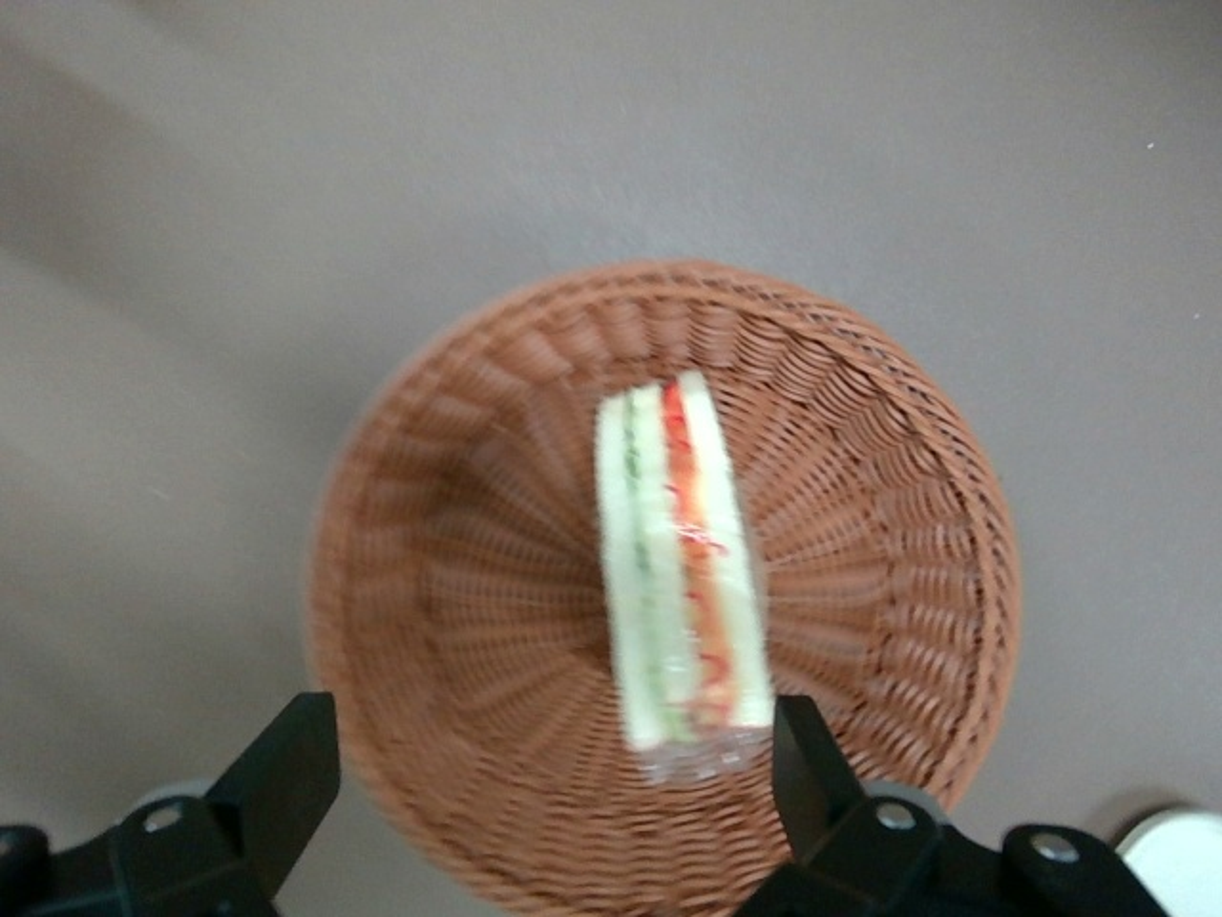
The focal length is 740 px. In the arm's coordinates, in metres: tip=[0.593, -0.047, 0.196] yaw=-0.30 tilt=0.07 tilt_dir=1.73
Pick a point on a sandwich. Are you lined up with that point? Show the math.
Sandwich: pixel (682, 575)
Spot straight below the gripper: (600, 541)
Offset right in the image ≈ 0.032 m
Offset up in the image ≈ 0.006 m (as if seen from straight overhead; perspective puts the point's pixel below the landing spot)
Image right, in the arm's axes = (cos(yaw), sin(yaw)) = (cos(-0.30), sin(-0.30)) = (0.955, -0.296)
Image up, in the arm's axes = (-sin(yaw), cos(yaw)) = (0.296, 0.955)
Move = offset right × image right + offset up × image up = 0.032 × (0.955, -0.296) + 0.006 × (0.296, 0.955) = (0.032, -0.004) m
Target = tip + move = (0.593, -0.047) + (0.032, -0.004) = (0.625, -0.051) m
Distance to move = √(0.032² + (-0.004)²) = 0.032 m
Lined up (within 0.02 m)? 0.032 ≥ 0.02, so no
